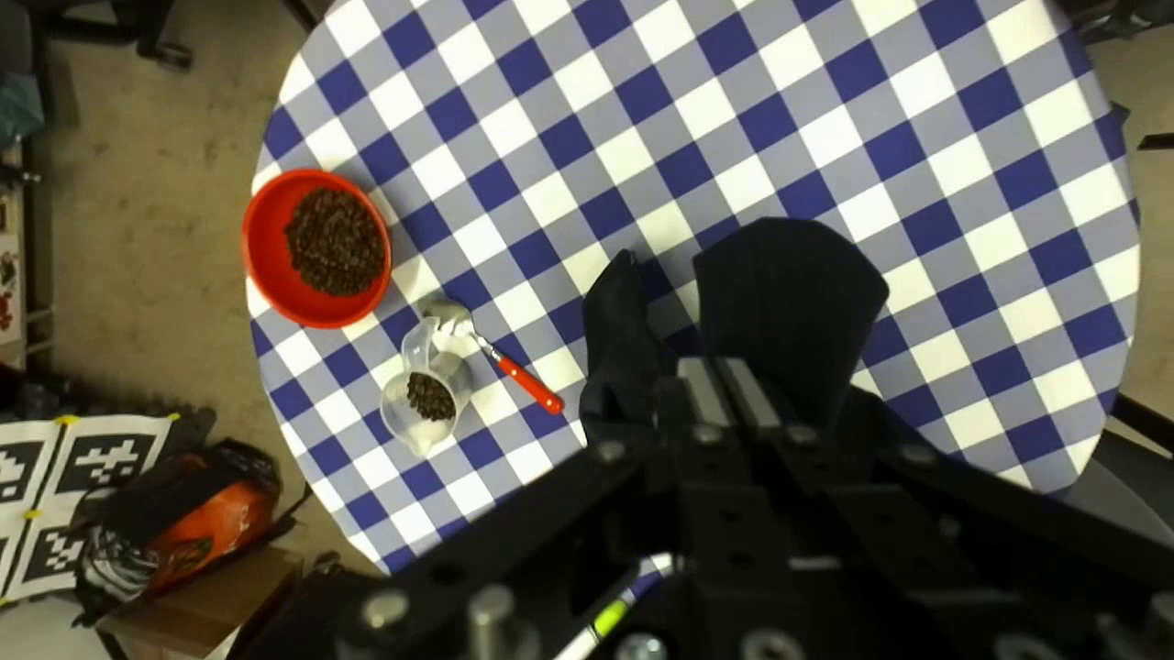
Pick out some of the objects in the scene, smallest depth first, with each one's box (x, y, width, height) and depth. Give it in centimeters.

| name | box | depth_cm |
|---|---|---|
| blue checkered tablecloth | [247, 0, 891, 570] | 62.3 |
| spoon with red handle | [421, 295, 143, 119] | 72.9 |
| red bowl | [241, 170, 150, 158] | 73.5 |
| coffee beans | [407, 372, 49, 49] | 73.9 |
| coffee beans | [285, 188, 99, 108] | 73.9 |
| clear plastic measuring cup | [380, 317, 91, 140] | 76.7 |
| orange and black bag | [75, 440, 234, 185] | 156.3 |
| cardboard box | [97, 547, 206, 113] | 162.3 |

